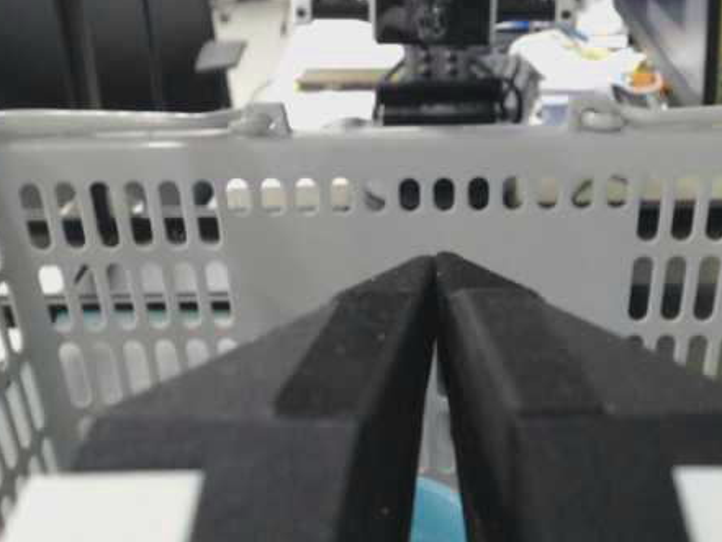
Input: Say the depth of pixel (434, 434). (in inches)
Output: 16.6
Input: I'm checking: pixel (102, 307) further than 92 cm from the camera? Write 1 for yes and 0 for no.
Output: 0
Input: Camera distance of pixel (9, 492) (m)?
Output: 0.363
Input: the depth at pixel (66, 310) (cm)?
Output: 40.3
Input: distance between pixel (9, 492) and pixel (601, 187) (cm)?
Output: 23.1
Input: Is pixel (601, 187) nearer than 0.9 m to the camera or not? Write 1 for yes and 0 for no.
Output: 1
